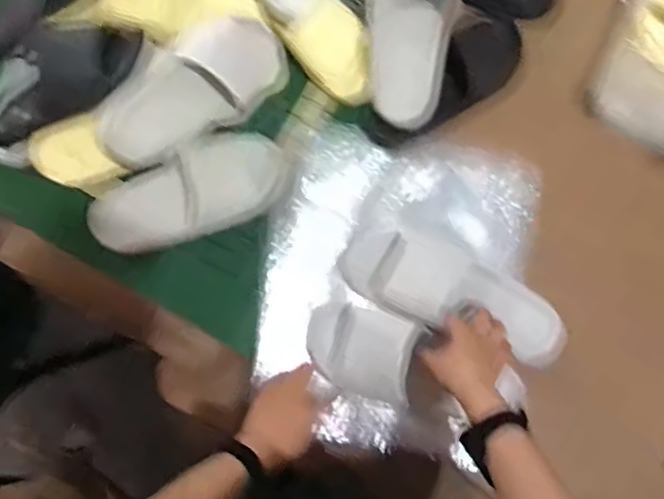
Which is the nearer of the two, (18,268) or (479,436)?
(479,436)

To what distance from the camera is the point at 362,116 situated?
759mm

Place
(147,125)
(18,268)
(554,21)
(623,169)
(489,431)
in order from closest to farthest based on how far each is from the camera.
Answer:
(489,431)
(147,125)
(18,268)
(623,169)
(554,21)

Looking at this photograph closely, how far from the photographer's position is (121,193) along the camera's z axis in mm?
720

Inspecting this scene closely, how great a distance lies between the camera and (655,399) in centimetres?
67.9

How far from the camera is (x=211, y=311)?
77.8cm

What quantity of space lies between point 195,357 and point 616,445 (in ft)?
1.897

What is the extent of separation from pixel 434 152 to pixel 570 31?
1.324 feet

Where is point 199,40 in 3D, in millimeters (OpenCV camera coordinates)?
(-169, -265, 711)

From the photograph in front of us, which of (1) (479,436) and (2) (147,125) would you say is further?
(2) (147,125)

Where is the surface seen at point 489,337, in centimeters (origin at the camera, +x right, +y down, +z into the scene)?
(17.8, 10.0, 61.6)

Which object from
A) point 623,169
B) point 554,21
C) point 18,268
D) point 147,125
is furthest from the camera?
point 554,21

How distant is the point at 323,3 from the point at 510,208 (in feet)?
1.235

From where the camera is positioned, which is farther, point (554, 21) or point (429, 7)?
point (554, 21)

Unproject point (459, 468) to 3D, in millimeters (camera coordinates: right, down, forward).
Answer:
(158, 272, 669)

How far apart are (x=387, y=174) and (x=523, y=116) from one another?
0.398 m

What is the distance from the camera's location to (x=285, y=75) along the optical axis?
0.761m

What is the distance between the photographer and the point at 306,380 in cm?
69.5

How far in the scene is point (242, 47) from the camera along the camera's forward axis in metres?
0.732

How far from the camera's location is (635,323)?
761 millimetres

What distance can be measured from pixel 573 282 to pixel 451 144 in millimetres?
329

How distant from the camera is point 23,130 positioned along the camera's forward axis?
741mm

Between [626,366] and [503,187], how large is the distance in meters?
0.302
